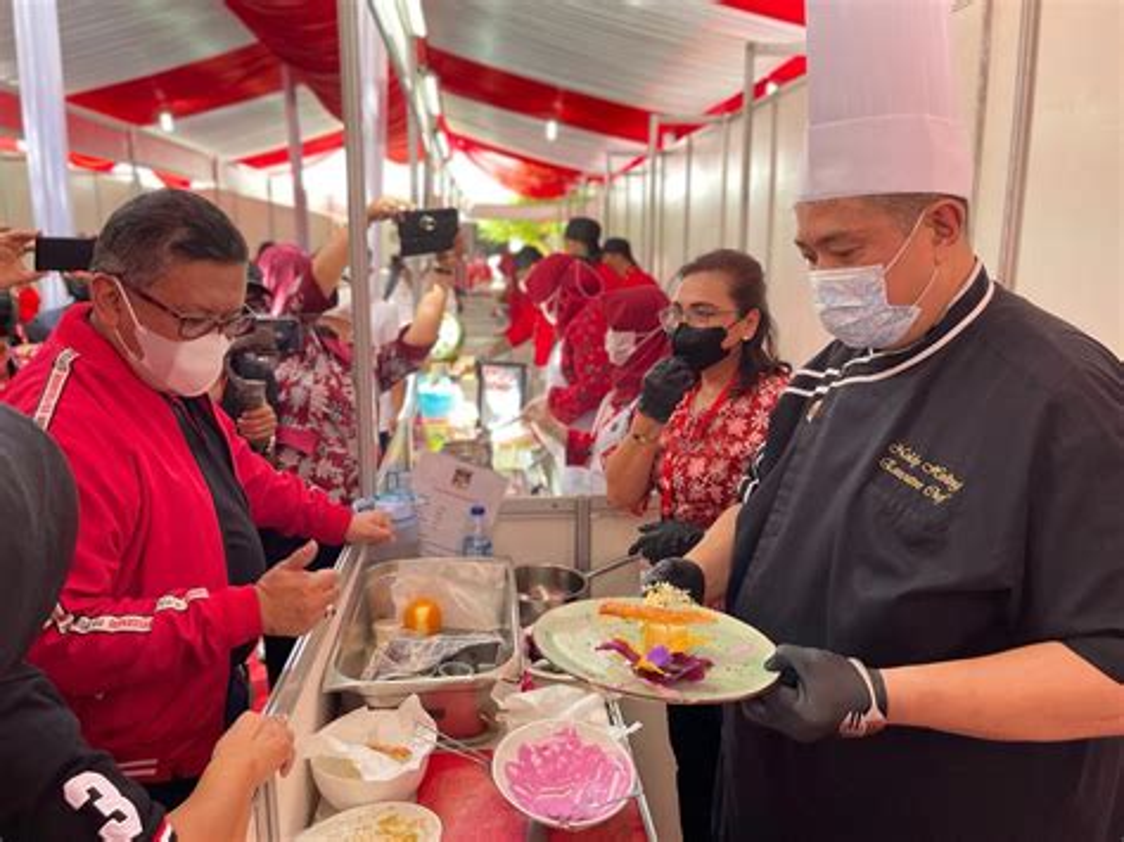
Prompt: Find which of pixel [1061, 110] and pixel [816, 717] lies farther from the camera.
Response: Pixel [1061, 110]

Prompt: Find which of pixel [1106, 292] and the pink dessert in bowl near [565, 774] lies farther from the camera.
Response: Pixel [1106, 292]

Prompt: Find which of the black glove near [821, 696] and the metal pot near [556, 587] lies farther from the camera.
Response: The metal pot

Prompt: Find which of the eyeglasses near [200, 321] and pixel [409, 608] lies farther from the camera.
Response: Pixel [409, 608]

